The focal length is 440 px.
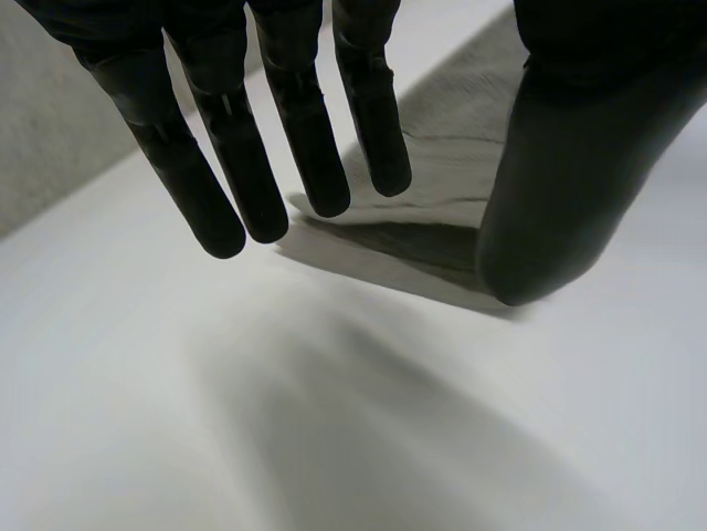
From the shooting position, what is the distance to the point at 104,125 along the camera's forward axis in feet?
2.100

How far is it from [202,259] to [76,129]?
0.384 metres

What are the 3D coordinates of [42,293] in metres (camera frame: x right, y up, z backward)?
(-0.334, -0.026, -0.461)

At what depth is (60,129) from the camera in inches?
23.95

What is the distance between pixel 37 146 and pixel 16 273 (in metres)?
0.197

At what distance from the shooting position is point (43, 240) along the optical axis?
557 mm

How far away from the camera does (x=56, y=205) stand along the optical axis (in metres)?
0.628

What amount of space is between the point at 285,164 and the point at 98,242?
0.238 meters

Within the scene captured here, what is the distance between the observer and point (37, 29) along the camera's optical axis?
561mm

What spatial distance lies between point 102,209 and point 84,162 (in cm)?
12.6

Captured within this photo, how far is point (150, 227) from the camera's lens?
48.8cm

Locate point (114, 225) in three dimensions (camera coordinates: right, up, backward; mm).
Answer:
(-291, 53, -523)

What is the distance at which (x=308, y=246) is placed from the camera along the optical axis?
37.3cm

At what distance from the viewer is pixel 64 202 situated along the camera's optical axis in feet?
2.051

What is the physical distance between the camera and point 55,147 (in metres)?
0.611

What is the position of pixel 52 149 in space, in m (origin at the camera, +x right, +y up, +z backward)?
(-0.429, 0.169, -0.610)
